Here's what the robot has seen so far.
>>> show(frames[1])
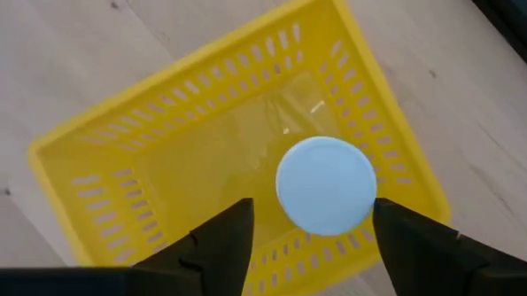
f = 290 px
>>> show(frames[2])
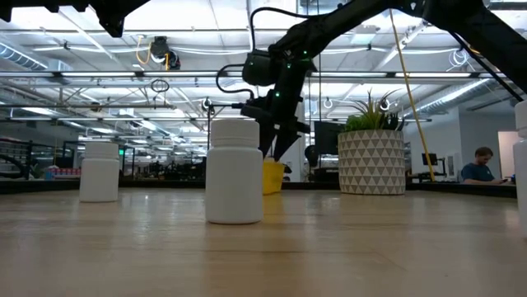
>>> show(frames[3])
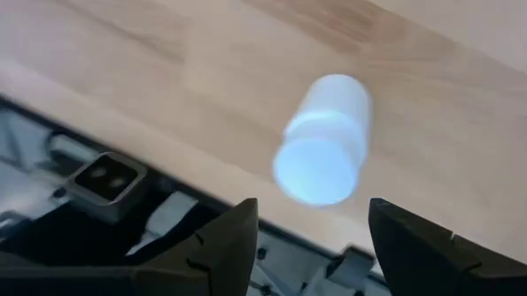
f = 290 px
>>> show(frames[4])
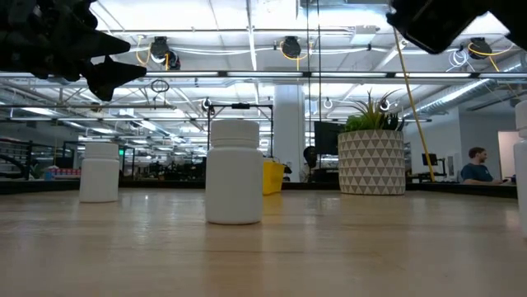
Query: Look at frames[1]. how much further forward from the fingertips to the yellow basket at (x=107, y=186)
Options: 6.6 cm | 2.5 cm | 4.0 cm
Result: 4.0 cm
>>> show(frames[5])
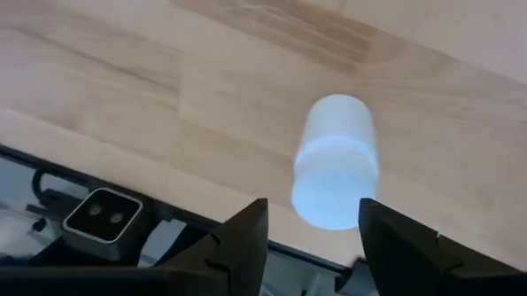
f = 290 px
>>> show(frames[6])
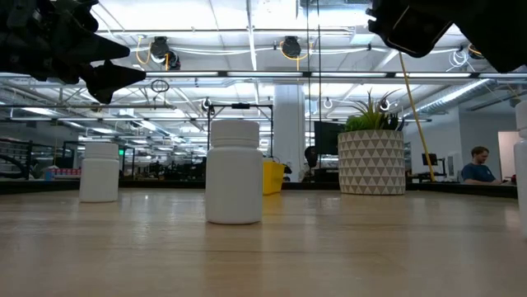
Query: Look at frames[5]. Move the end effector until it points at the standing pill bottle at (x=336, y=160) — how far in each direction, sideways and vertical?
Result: 1.1 cm to the right, 1.4 cm up
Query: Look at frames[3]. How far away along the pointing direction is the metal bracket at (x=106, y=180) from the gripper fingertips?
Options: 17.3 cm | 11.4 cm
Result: 11.4 cm
